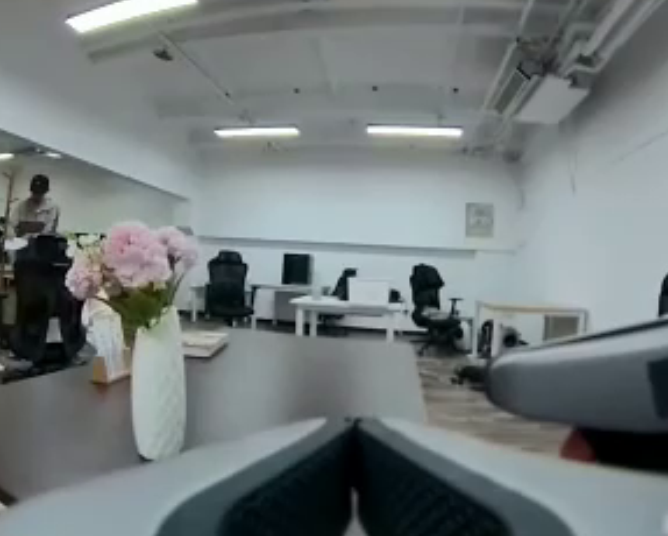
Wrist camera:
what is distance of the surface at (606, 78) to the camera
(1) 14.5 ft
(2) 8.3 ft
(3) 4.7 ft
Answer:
(2) 8.3 ft
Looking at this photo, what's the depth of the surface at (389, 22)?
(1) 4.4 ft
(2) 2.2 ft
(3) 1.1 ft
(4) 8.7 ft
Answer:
(4) 8.7 ft
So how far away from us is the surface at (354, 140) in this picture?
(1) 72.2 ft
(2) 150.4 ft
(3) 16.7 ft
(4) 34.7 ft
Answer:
(3) 16.7 ft
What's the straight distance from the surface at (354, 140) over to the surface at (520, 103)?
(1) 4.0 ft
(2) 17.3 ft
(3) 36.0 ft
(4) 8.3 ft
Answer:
(4) 8.3 ft
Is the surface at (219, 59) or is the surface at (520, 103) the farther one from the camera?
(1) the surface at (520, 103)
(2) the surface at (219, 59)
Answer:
(2) the surface at (219, 59)
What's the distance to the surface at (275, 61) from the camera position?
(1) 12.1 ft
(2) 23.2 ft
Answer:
(1) 12.1 ft
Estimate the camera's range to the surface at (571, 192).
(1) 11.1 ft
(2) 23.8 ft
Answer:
(1) 11.1 ft
